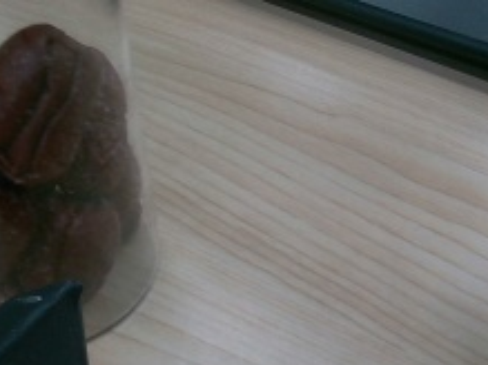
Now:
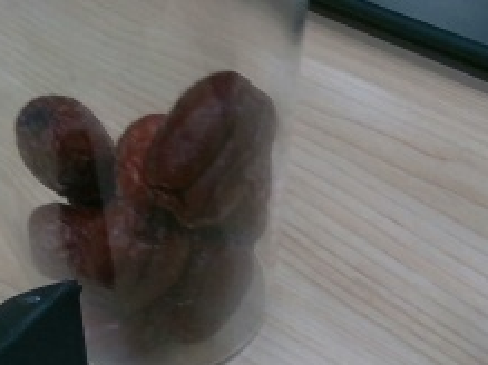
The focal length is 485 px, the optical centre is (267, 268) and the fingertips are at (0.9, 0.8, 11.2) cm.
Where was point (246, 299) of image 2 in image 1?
[122, 249]
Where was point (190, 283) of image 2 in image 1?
[50, 244]
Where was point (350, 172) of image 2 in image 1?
[241, 131]
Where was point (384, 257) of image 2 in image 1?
[270, 207]
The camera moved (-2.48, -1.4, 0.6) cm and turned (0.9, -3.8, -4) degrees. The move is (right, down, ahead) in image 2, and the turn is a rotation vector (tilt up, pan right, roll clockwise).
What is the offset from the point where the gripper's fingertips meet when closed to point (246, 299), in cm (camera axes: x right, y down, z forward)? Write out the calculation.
In image 1: (122, 249)
Lens distortion: small
Without the rotation = (122, 249) rotated by (-0.9, 3.8, 4) degrees = (158, 248)
Shift in x = 158 - 246 = -88 px
Pixels from centre = 158 - 267 = -109 px
Depth = (focal length * move right - pixels from centre * move ahead) / shift = (485 * (-2.48) - (-109) * 0.6) / (-88) = (-1202.8 - (-65.4)) / (-88) = -1137.4 / (-88) = 12.9 cm
Right of the camera = (x - centre x) * depth / focal length = (246 - 267) * 12.9 / 485 = -0.6 cm
Down from the camera = (y - centre y) * depth / focal length = (299 - 268) * 12.9 / 485 = 0.8 cm
Offset = (right, down, depth) - fingertips = (-0.6, 0.8, 12.9) - (0.9, 0.8, 11.2) = (-1.5, 0.0, 1.7) cm
Would closing now pinch that exact spot? maybe
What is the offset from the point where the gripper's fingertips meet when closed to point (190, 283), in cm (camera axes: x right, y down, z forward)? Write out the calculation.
In image 1: (50, 244)
Lens distortion: small
Without the rotation = (50, 244) rotated by (-0.9, 3.8, 4) degrees = (90, 239)
Shift in x = 90 - 190 = -100 px
Pixels from centre = 90 - 267 = -177 px
Depth = (focal length * move right - pixels from centre * move ahead) / shift = (485 * (-2.48) - (-177) * 0.6) / (-100) = (-1202.8 - (-106.2)) / (-100) = -1096.6 / (-100) = 11.0 cm
Right of the camera = (x - centre x) * depth / focal length = (190 - 267) * 11.0 / 485 = -1.7 cm
Down from the camera = (y - centre y) * depth / focal length = (283 - 268) * 11.0 / 485 = 0.3 cm
Offset = (right, down, depth) - fingertips = (-1.7, 0.3, 11.0) - (0.9, 0.8, 11.2) = (-2.6, -0.5, -0.2) cm
Would closing now pinch that exact spot? maybe
